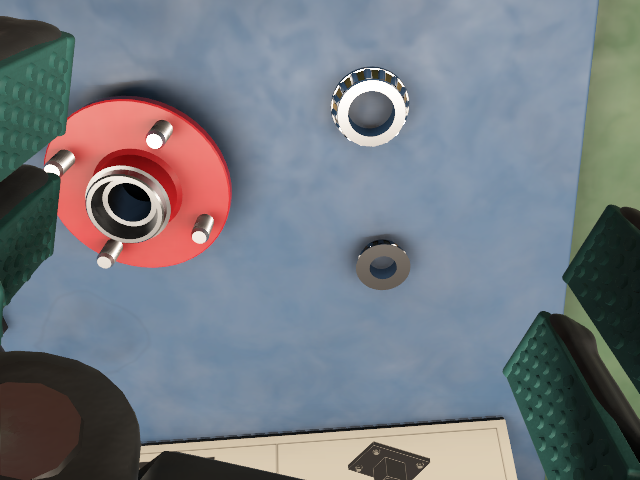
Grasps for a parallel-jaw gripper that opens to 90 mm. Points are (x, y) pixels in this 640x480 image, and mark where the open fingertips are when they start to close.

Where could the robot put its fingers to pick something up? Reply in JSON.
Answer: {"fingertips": [[317, 116], [422, 92]]}

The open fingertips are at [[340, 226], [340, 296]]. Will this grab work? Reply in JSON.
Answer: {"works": false, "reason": "misses"}

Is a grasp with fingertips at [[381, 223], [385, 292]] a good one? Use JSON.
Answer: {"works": true}

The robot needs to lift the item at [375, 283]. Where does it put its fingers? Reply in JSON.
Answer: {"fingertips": [[341, 264], [422, 253]]}

